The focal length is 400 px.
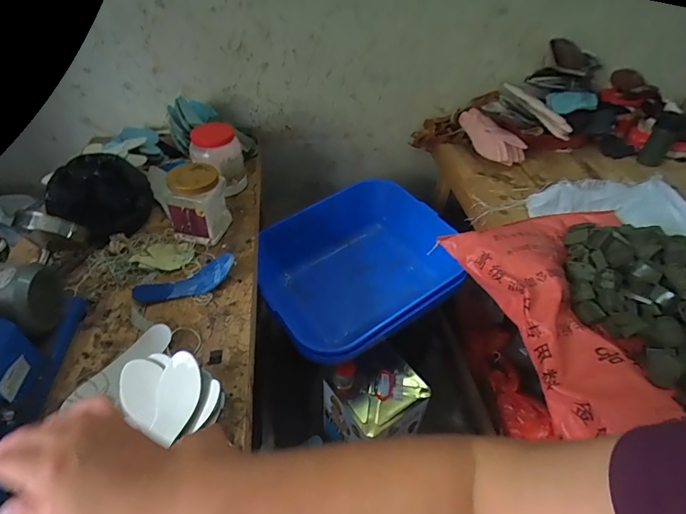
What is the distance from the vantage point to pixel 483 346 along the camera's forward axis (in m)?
1.662

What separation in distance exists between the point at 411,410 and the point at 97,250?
3.074 feet

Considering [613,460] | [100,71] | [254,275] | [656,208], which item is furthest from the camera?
[100,71]

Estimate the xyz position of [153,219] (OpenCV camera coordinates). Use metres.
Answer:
(-0.528, -0.104, 1.124)

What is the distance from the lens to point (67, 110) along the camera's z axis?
1396 mm

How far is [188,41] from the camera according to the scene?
1.362m

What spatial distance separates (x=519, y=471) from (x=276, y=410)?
1.214 meters

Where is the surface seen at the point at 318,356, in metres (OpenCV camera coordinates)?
(-0.065, 0.266, 1.083)

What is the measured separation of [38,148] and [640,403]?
186.5 cm

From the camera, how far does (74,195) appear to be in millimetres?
1031

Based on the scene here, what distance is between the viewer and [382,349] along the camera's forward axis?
1.211 metres

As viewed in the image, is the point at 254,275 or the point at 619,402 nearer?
the point at 619,402

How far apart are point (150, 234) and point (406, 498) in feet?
3.221

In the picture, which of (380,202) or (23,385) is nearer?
(23,385)

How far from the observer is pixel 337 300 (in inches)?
53.85

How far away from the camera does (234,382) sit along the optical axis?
2.502 ft

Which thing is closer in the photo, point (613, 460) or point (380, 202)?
point (613, 460)

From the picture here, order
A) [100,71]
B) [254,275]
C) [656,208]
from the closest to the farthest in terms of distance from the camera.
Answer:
[254,275] < [656,208] < [100,71]

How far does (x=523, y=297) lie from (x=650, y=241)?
1.126 feet

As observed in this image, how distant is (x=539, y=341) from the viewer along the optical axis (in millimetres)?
823

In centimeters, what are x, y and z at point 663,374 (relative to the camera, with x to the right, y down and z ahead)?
(62.6, 22.9, 78.7)

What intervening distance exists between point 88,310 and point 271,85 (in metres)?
0.948

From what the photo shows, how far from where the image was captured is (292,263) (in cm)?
137.2
